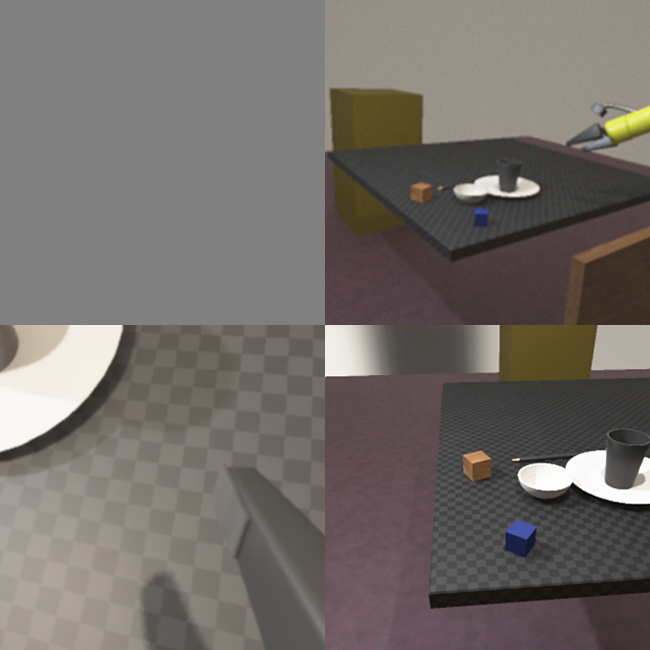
please estimate depth for the plate at <44, 369>
Answer:
roughly 286 millimetres
Need depth of the spot at pixel <178, 335> from the camera.
Answer:
roughly 290 millimetres
Which sits further from the lens, the spot at pixel <138, 359> or the spot at pixel <224, 630>?
Answer:
the spot at pixel <138, 359>
How distant is the spot at pixel <230, 418> from the plate at <44, 369>?
Answer:
roughly 124 millimetres
Check whether the distance from the camera to the spot at pixel <262, 376> is below 100 millimetres.
Answer:
nope
